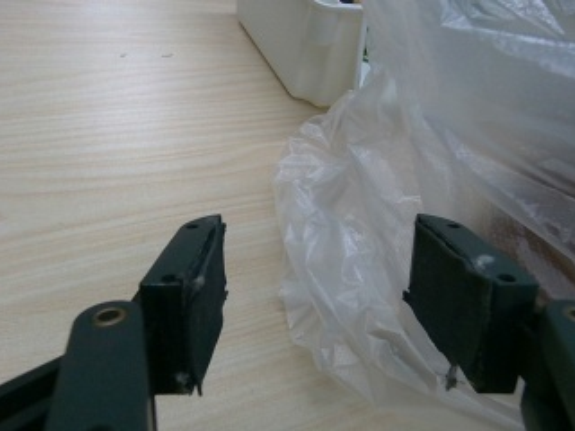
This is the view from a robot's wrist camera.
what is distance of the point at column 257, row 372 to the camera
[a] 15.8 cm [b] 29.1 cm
[a]
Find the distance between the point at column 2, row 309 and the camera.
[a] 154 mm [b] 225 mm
[a]
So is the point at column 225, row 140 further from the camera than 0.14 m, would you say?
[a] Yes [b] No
[a]
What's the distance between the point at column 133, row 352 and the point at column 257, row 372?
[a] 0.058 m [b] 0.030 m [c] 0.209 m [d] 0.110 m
[d]
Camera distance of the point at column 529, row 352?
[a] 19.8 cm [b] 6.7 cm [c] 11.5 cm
[b]
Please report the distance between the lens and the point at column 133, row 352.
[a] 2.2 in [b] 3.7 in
[a]
